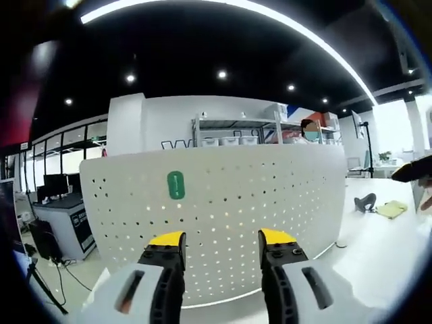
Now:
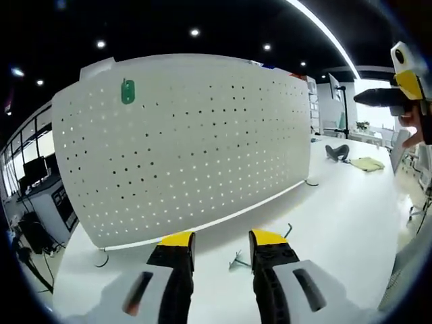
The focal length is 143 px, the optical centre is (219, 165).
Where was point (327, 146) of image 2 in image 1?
[355, 199]
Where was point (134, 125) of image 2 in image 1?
[186, 222]
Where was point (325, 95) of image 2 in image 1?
[348, 131]
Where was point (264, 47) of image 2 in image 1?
[288, 88]
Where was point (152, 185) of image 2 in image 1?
[201, 271]
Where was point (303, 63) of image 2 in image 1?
[325, 100]
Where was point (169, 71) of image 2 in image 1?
[223, 162]
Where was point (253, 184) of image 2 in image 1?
hidden
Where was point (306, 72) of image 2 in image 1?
[328, 108]
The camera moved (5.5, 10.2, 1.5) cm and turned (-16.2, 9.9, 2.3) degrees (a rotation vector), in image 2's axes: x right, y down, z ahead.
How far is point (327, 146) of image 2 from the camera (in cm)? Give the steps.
In image 1: (355, 199)
Lens distortion: too large to triangulate
Depth ≈ 64.8 cm
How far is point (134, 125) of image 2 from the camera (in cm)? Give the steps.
In image 1: (186, 222)
Lens distortion: too large to triangulate
Depth ≈ 20.7 cm
